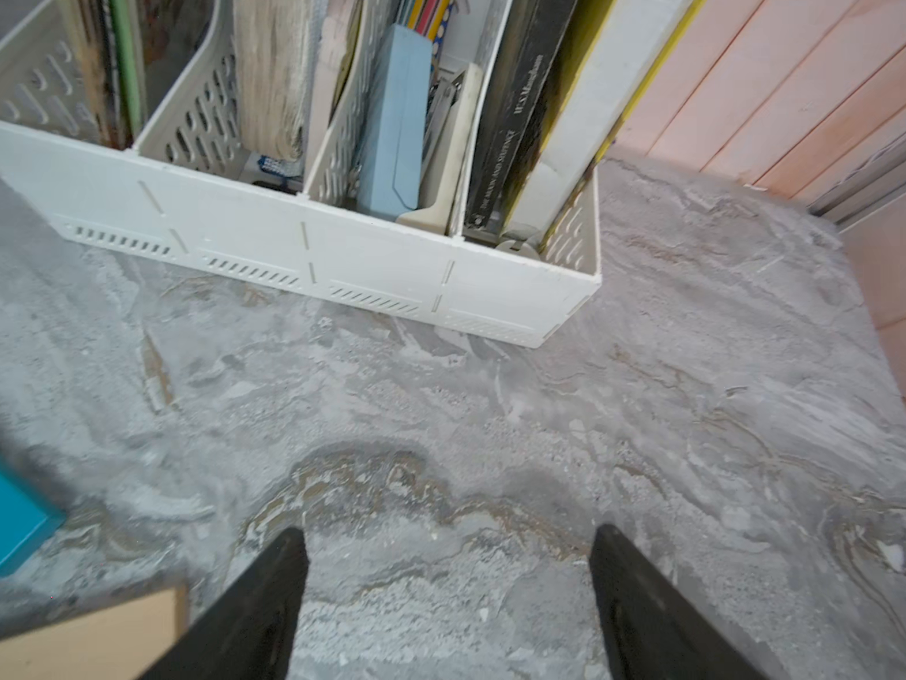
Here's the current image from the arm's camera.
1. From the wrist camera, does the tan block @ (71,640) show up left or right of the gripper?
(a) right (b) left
b
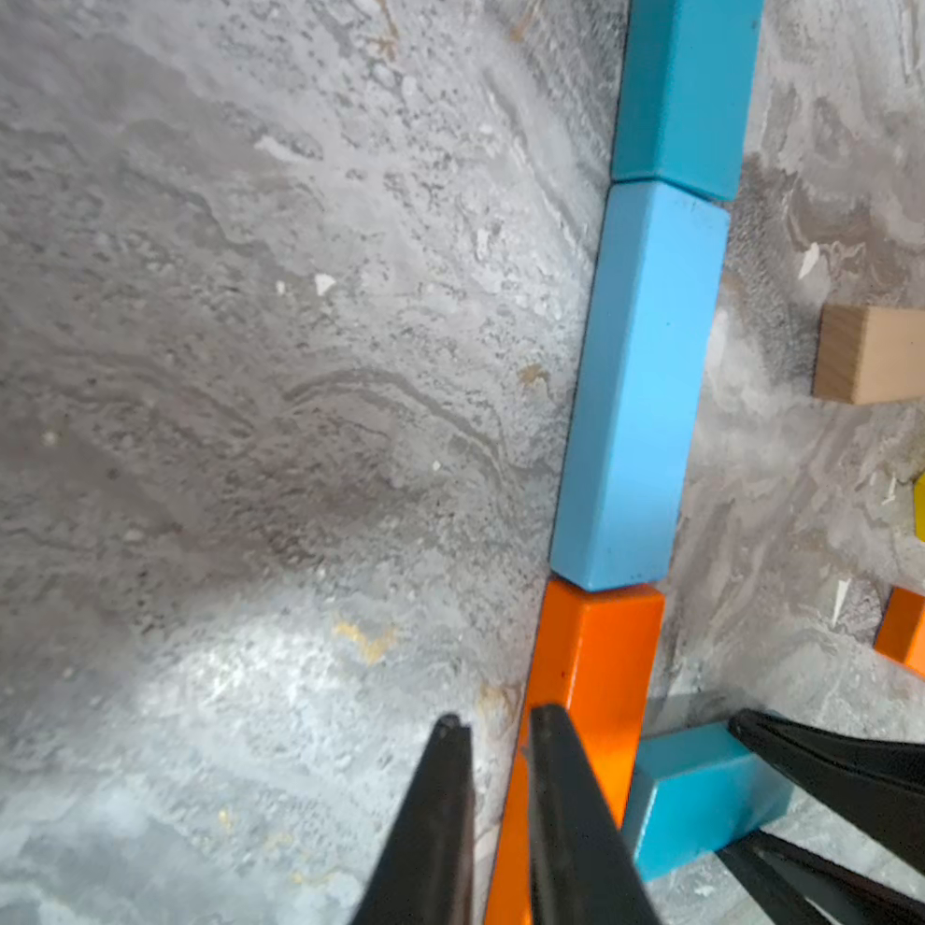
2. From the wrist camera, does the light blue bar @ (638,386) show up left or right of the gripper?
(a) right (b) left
a
